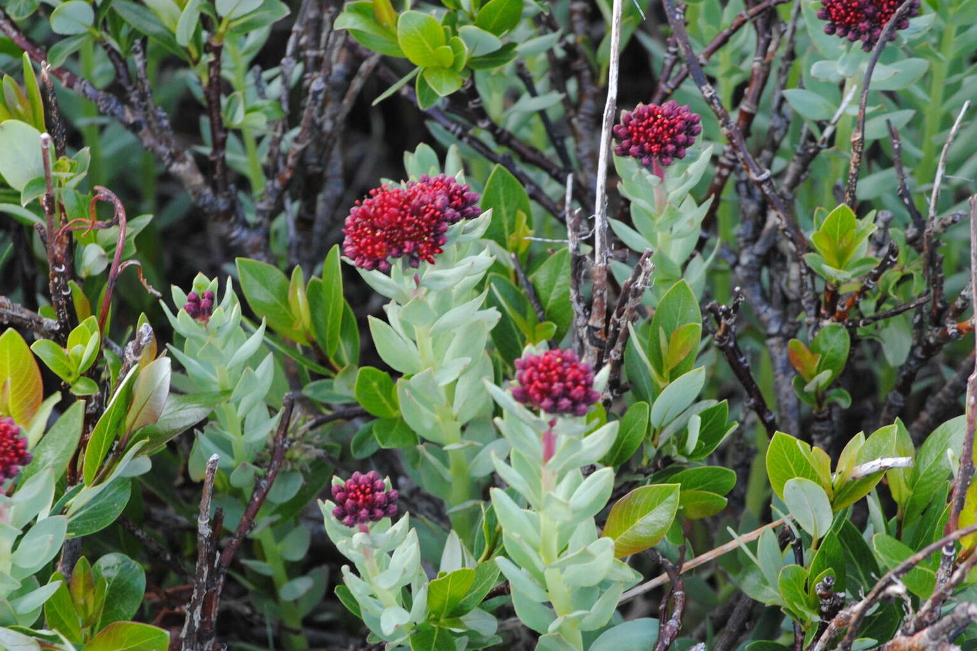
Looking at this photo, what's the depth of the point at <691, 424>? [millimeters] 486
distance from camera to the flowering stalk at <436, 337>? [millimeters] 483
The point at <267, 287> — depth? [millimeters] 534
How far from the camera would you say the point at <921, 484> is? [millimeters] 476
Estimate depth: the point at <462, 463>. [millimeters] 517
